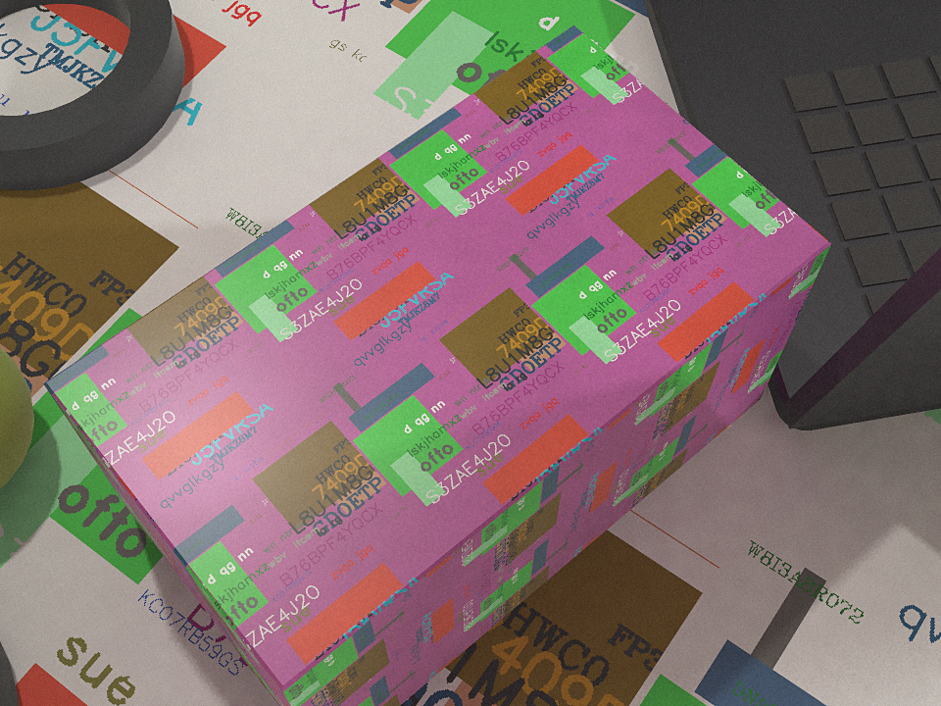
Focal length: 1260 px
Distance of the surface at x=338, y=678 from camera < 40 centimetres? yes
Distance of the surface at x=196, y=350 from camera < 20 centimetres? no
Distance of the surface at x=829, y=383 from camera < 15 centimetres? no
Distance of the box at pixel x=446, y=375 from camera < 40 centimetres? yes
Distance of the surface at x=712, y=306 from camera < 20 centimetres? no
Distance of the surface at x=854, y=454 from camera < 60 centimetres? yes
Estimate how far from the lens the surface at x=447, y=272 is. 33.2 centimetres
